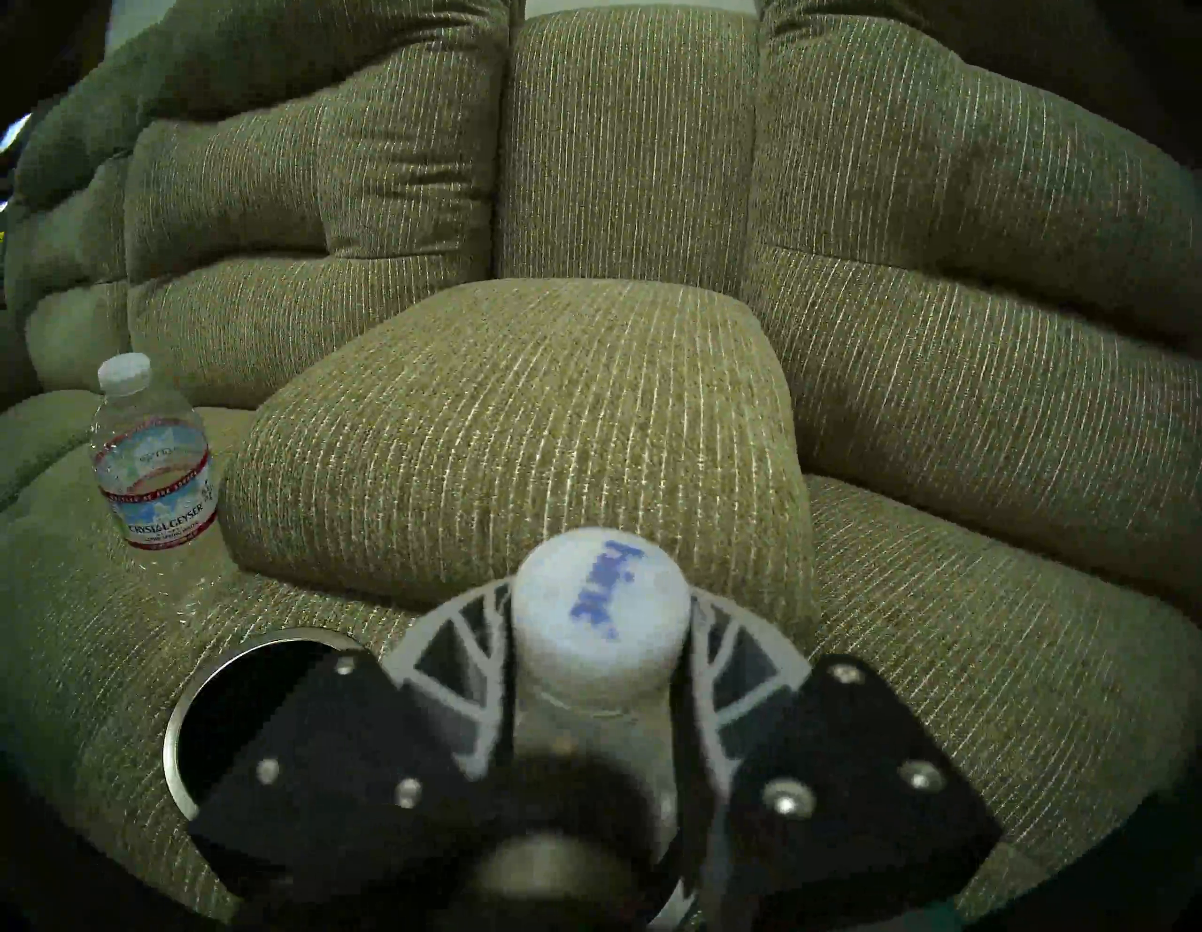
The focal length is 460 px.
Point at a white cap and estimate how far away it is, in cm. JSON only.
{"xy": [603, 603], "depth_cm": 8.5}
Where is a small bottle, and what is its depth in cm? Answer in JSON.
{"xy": [152, 464], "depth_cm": 18.5}
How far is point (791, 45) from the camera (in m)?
0.358
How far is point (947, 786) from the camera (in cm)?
5.0
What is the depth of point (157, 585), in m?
0.214
